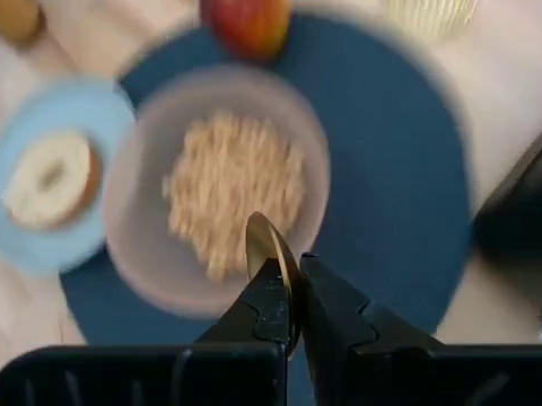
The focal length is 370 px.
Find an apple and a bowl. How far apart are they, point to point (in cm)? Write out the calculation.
Apple: at (248, 23), depth ≈ 28.1 cm
Bowl: at (160, 270), depth ≈ 28.8 cm
Gap in the image plane ≈ 20.4 cm
Depth gap = 28.8 - 28.1 = 0.7 cm
Straight-line distance = √(gap in the image plane² + depth gap²) = √(20.4² + 0.7²) = 20.4 cm
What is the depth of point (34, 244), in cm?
35.7
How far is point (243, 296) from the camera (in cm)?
7.7
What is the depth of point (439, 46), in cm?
30.8
